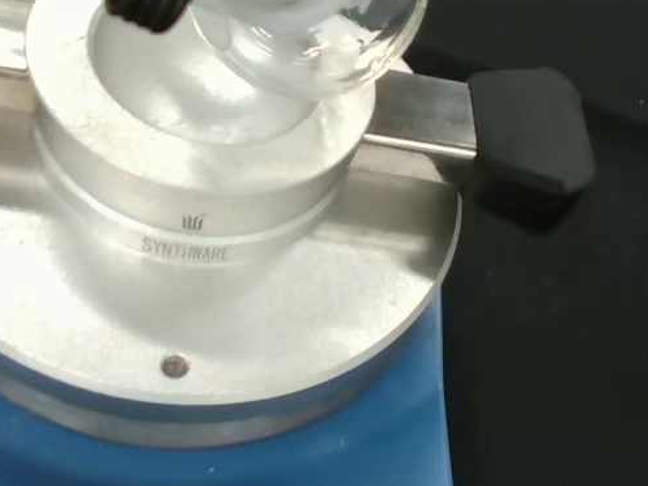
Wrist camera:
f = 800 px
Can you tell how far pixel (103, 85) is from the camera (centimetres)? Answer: 17.3
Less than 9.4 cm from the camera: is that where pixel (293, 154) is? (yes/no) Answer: no
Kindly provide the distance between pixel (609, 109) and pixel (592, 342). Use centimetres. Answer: 13.8
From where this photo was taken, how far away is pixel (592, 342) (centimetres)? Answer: 31.1
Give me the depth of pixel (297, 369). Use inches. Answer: 6.9
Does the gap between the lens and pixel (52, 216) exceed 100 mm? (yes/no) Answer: yes
